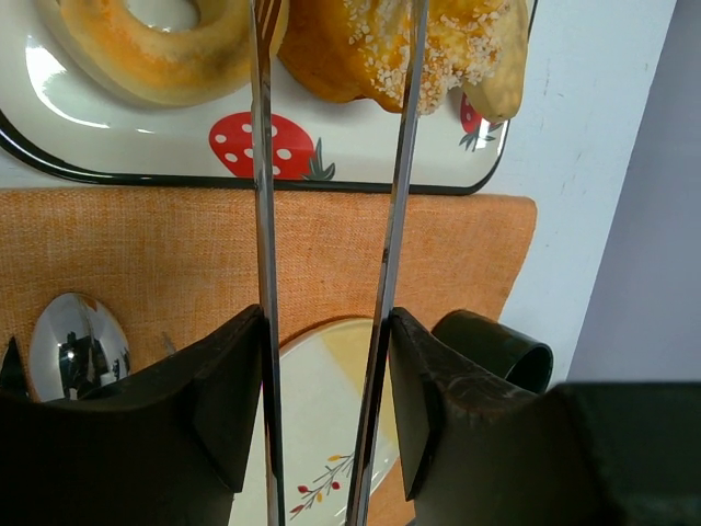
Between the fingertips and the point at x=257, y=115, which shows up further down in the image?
the fingertips

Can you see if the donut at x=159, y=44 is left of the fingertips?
yes

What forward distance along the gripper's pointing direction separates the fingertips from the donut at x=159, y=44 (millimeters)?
86

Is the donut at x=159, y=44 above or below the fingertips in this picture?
above

